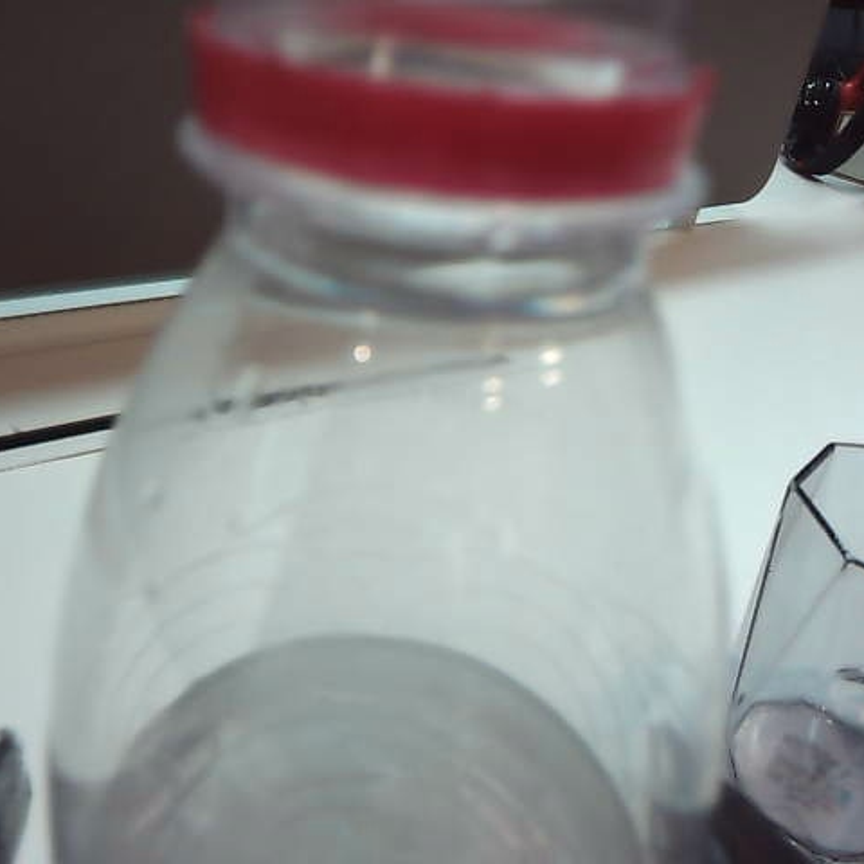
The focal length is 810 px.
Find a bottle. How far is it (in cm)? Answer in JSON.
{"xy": [396, 539], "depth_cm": 35.7}
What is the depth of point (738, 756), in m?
0.249
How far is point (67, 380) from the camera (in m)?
0.433
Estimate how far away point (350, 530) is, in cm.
35.8
